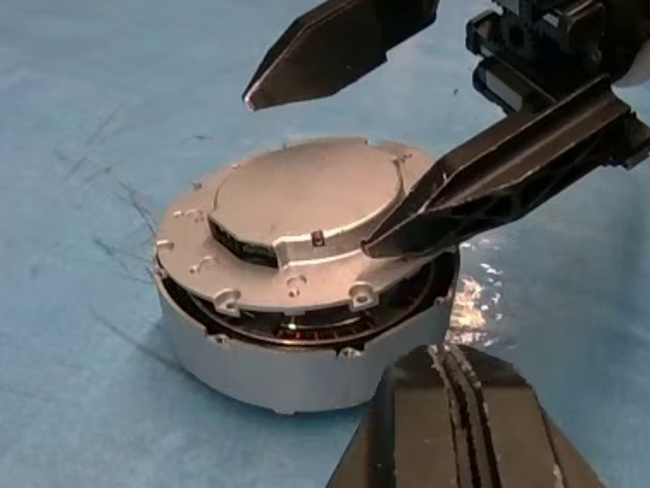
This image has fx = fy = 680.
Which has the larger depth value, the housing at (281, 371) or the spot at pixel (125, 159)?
the spot at pixel (125, 159)
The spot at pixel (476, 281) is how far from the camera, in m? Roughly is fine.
0.25 m
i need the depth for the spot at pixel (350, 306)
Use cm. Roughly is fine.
18 cm
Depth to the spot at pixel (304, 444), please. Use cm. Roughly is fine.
19 cm
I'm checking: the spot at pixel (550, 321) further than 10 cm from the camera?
yes
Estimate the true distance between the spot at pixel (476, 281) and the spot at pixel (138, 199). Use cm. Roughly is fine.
14 cm
